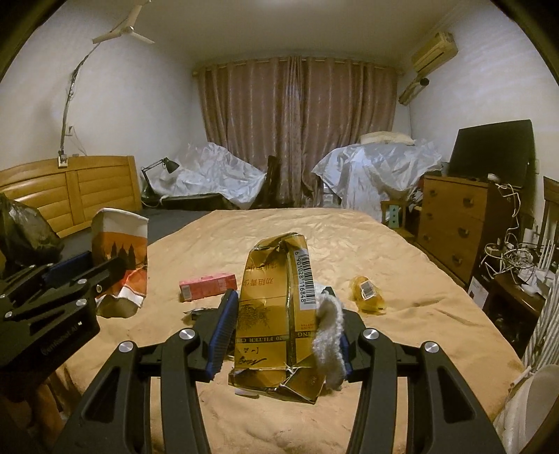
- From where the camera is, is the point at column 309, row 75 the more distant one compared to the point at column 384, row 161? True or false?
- true
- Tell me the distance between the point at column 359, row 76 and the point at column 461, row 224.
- That's roughly 2.26m.
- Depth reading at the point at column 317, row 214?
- That's 1.24m.
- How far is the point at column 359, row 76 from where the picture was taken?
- The camera is 2.03m from the point at column 359, row 76.
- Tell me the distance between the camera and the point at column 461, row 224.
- 0.96m from the camera.
